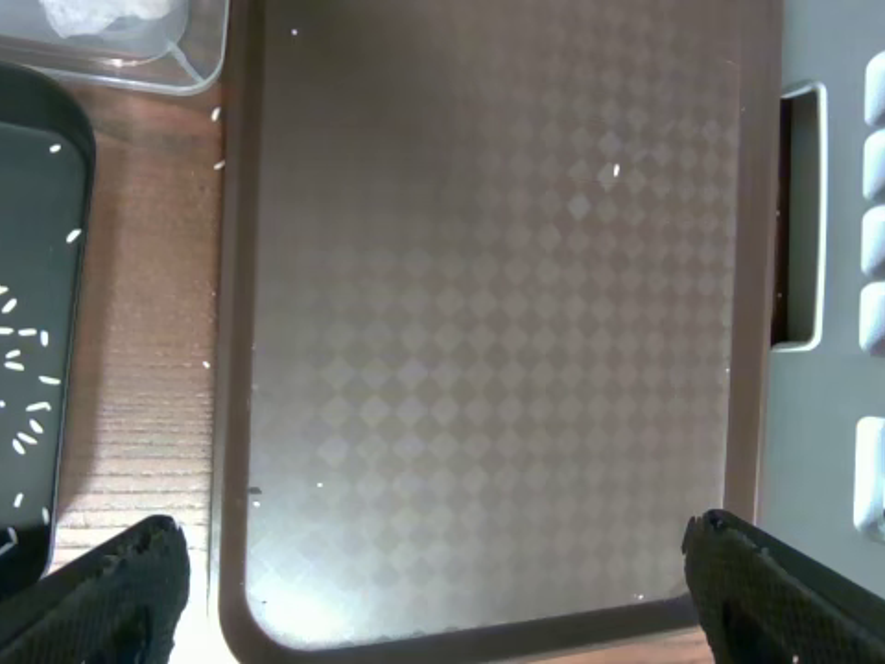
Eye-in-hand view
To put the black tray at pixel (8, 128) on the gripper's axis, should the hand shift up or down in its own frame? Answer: In the gripper frame, the vertical direction toward the black tray at pixel (8, 128) is up.
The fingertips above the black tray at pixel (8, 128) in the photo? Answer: No.
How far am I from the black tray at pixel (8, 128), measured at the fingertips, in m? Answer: About 0.237 m from the black tray at pixel (8, 128).
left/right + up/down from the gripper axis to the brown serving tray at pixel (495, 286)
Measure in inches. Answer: To line the gripper up with the brown serving tray at pixel (495, 286) in its own frame, it should move 1.2 in right and 1.5 in down.
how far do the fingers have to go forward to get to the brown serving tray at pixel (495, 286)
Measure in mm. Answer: The brown serving tray at pixel (495, 286): 209 mm.
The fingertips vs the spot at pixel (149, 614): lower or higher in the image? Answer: In the image, the fingertips appear higher than the spot at pixel (149, 614).
